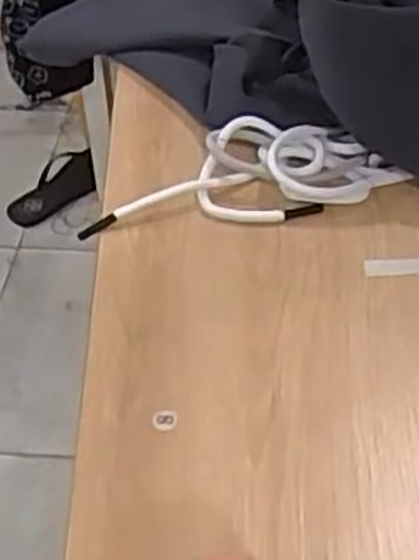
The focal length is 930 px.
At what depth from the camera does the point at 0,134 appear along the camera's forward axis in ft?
6.138

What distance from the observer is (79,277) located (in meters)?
1.548

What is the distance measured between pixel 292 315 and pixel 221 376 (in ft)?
0.179

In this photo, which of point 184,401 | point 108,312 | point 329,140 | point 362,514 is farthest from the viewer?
point 329,140

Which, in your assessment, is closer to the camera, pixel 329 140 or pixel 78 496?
pixel 78 496

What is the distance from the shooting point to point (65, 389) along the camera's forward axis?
4.656 ft

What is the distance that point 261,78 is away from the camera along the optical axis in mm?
576

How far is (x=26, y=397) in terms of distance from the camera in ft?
4.666

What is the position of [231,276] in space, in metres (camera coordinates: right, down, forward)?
(0.012, -0.002, 0.492)

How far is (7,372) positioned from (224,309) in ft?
3.397

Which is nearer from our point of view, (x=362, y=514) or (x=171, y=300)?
(x=362, y=514)

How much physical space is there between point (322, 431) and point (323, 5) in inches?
8.76

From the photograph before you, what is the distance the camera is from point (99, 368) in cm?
45.4

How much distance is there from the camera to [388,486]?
40.7 centimetres

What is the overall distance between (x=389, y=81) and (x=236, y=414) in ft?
0.693

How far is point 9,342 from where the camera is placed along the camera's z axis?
4.924 feet

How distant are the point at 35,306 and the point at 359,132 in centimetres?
105.9

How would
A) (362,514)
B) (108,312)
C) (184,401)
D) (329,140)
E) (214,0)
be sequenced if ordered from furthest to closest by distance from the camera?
1. (214,0)
2. (329,140)
3. (108,312)
4. (184,401)
5. (362,514)

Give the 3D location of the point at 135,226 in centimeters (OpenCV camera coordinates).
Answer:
(-4.2, -3.1, 52.9)

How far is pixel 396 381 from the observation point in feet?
1.462

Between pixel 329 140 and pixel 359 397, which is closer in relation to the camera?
pixel 359 397

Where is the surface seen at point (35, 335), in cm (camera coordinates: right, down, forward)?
(-27.5, 8.5, 149.6)

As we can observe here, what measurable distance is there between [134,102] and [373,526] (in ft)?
1.059
